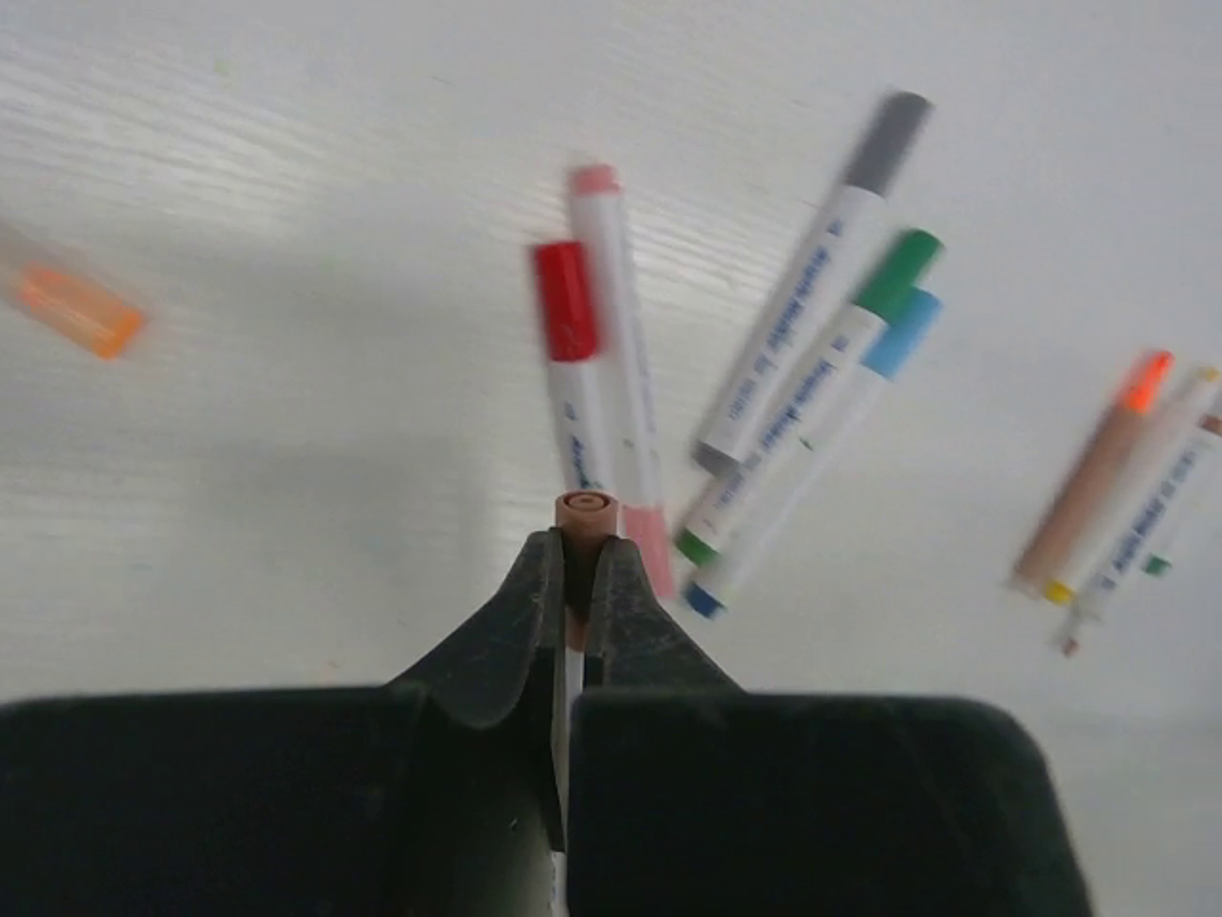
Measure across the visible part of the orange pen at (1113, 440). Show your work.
True size ≈ 10.6 cm
Edge pixels: (1024, 592), (1166, 352)
Size in pixels = √((1166 − 1024)² + (592 − 352)²) = 279 px
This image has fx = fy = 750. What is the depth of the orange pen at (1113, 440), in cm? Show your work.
Depth = focal length × true size / size in pixels = 750 × 10.6 / 279 = 28.5 cm
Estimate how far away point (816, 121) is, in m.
0.210
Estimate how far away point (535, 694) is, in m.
0.074
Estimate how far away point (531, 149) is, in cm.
18.5
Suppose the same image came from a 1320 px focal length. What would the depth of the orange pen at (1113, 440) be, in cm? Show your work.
Depth = focal length × true size / size in pixels = 1320 × 10.6 / 279 = 50.2 cm
